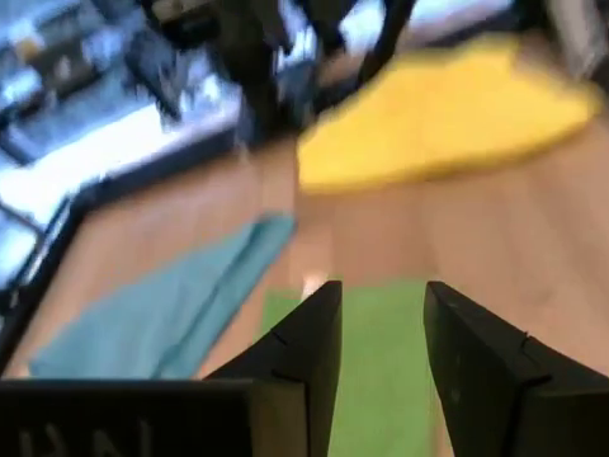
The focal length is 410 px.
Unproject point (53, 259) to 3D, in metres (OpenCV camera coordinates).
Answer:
(-0.367, 0.046, 0.642)

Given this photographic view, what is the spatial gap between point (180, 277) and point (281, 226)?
12.7 centimetres

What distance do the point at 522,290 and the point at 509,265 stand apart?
2.4 centimetres

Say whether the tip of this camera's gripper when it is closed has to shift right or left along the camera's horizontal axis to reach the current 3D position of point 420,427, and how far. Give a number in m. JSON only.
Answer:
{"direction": "right", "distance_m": 0.056}

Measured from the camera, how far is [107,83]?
1.791 meters

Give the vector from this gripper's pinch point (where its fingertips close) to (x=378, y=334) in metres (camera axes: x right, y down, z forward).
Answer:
(0.038, 0.064, 0.215)

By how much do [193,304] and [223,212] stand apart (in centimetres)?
14.0

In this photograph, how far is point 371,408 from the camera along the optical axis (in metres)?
0.289

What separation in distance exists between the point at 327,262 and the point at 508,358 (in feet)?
1.109

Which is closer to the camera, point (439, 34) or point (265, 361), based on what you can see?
point (265, 361)

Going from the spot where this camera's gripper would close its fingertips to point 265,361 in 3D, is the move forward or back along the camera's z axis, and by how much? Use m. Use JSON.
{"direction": "back", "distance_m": 0.043}

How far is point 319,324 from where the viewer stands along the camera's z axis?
78 mm

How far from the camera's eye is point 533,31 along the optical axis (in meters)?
0.487

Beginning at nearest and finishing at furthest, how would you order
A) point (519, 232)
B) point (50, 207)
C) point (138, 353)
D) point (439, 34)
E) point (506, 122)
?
point (519, 232)
point (506, 122)
point (138, 353)
point (439, 34)
point (50, 207)

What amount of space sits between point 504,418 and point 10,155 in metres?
4.260

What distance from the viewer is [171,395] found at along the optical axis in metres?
0.035

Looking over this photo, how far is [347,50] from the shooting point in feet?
2.137

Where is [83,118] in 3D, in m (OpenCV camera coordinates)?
(-1.729, -0.863, 3.413)

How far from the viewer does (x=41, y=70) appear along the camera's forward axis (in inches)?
67.64

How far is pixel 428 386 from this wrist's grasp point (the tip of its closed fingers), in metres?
0.205

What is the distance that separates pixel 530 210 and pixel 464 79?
16.6cm

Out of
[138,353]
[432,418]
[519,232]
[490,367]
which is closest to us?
[490,367]

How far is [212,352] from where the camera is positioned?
15.49 inches

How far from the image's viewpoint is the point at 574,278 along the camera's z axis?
278mm

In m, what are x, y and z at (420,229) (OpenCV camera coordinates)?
(0.108, 0.001, 0.372)

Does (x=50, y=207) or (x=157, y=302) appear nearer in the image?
(x=157, y=302)

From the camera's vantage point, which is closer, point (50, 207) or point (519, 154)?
point (519, 154)
